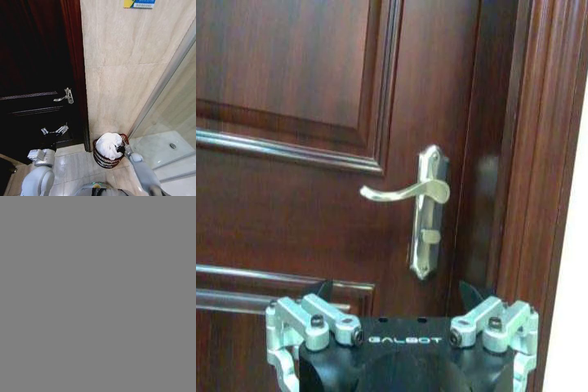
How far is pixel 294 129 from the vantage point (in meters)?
0.364

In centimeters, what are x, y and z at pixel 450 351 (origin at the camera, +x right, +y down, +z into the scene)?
(2.7, 5.4, 12.4)

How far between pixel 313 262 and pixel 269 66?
0.210 meters

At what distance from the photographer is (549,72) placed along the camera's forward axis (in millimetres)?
294

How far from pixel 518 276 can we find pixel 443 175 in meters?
0.143

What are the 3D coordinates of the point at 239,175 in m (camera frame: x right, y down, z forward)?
(-0.208, -0.021, 0.355)

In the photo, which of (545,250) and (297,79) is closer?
(545,250)

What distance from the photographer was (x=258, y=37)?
0.348 m

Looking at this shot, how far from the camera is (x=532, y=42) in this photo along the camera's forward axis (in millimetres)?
296

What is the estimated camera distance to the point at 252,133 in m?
0.356

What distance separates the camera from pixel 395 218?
0.391 meters

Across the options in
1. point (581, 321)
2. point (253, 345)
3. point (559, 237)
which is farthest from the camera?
point (253, 345)

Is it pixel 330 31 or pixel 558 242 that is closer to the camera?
pixel 558 242

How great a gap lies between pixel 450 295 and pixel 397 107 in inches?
8.78

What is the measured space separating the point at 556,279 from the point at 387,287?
21.5 centimetres

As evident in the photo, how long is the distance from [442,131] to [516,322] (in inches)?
11.27

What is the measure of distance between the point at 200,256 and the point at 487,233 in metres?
0.382

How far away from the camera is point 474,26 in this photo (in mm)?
391

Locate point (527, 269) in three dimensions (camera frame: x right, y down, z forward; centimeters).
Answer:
(15.1, 6.1, 30.1)

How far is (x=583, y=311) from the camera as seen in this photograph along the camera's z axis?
1.108 ft

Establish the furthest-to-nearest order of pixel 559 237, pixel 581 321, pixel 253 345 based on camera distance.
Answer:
1. pixel 253 345
2. pixel 581 321
3. pixel 559 237

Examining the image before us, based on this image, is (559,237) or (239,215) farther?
(239,215)

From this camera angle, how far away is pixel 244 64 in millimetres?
347
